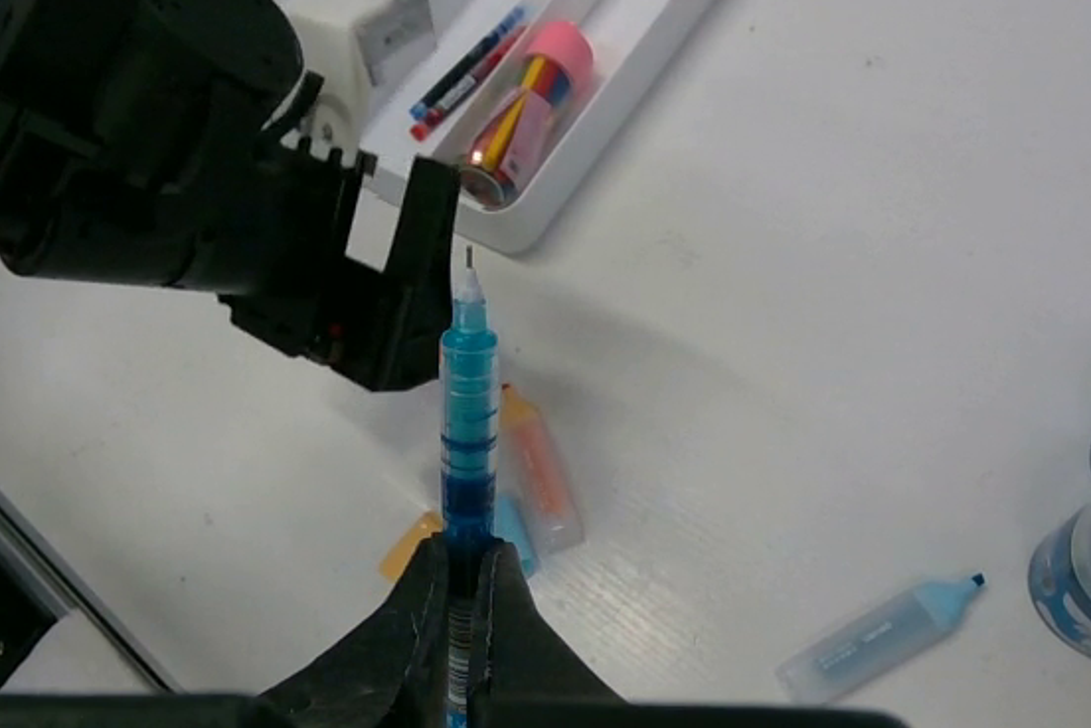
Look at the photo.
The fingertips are 26 centimeters off the tabletop.
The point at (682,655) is 0 centimeters above the tabletop.
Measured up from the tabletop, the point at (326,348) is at 14 centimeters.
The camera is 40 centimeters above the tabletop.
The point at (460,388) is 29 centimeters above the tabletop.
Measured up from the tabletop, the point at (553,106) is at 3 centimeters.
